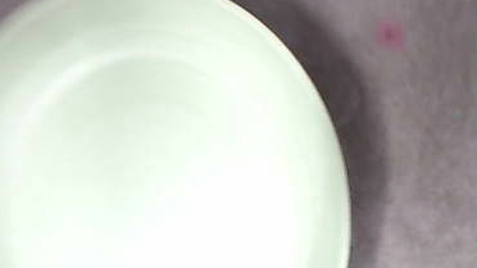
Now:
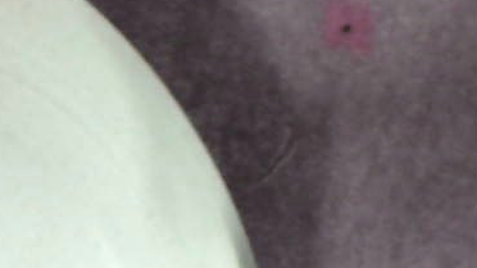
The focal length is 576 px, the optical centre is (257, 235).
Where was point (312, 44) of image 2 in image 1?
[369, 44]
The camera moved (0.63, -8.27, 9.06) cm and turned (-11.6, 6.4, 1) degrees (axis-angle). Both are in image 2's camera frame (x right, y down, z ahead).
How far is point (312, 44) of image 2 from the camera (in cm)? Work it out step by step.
In image 1: (369, 44)
Lens distortion: small
With the camera's turn undone = (369, 44) rotated by (11.6, -6.4, -1) degrees = (306, -94)
Disparity in y = -94 - 44 = -138 px
Pixels from centre = -94 - 235 = -329 px
Depth = (focal length · move down - pixels from centre · move ahead) / disparity = (576 · (-8.27) - (-329) · 9.06) / (-138) = (-4763.52 - (-2980.74)) / (-138) = -1782.78 / (-138) = 12.9 cm
